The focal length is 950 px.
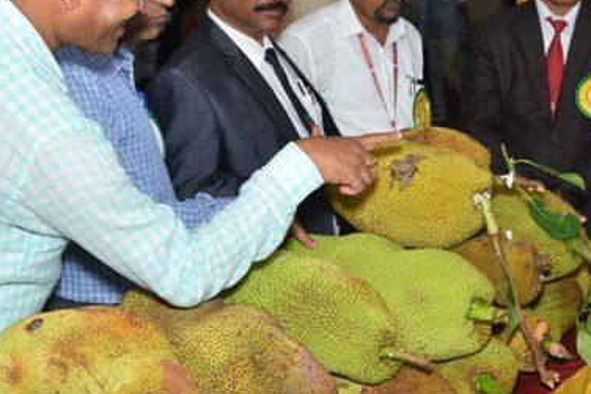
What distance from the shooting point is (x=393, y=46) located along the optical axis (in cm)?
337

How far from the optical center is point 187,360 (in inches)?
53.3

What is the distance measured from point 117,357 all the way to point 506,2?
53.9 feet

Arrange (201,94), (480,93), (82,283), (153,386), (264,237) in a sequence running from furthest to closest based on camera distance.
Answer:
(480,93)
(201,94)
(82,283)
(264,237)
(153,386)

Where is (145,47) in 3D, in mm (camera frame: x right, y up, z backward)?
(-590, 588, -3741)

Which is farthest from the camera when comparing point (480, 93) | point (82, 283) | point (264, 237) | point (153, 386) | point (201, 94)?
point (480, 93)

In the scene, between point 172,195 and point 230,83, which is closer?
point 172,195

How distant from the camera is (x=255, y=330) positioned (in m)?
1.37

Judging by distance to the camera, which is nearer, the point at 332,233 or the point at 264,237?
the point at 264,237

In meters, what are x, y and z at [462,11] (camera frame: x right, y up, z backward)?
(2.00, 2.21, -11.22)

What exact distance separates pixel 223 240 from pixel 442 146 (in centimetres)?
71

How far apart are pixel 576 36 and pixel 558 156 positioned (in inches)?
15.3

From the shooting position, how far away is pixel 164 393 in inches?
47.1

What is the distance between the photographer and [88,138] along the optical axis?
130 centimetres

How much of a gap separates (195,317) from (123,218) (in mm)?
196

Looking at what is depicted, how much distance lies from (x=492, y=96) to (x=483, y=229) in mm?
1192

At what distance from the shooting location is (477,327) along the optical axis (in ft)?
5.47

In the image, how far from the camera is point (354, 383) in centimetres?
155

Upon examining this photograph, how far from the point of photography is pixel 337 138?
157 centimetres

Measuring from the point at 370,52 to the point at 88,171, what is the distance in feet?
6.91

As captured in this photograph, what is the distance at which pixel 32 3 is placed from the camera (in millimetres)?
1397

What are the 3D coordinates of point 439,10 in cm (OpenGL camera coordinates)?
(160, 208, -1046)

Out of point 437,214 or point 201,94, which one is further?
point 201,94
